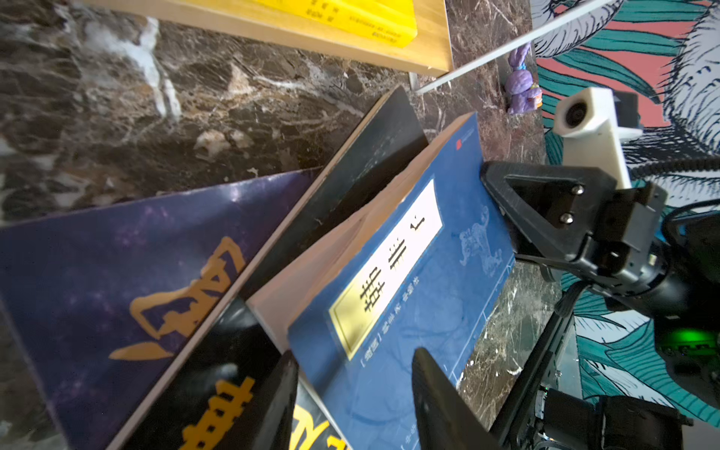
If the two were slid sideways, each keeping its distance from the camera, until they overlapped in the picture, which of the blue book seen at 116,277 or the yellow-spined book seen at 381,21 would be partly hidden?
Answer:
The yellow-spined book.
If things can only be pushed leftward in the camera's view, which of the yellow-spined book seen at 381,21 or the blue book seen at 116,277 should be pushed to widen the gap between them?
Answer:
The blue book.
In a depth map coloured red for near and blue for far, would the yellow-spined book seen at 381,21 be bluer than the blue book seen at 116,277?
Answer:
Yes.
Turn the image upside down: which of the yellow-spined book seen at 381,21 or the blue book seen at 116,277 would now appear higher?
Answer:
The blue book.
Sorting the image centre and the blue book seen at 116,277 by x ascending, which comes first, the object or the centre?
Answer:
The object.
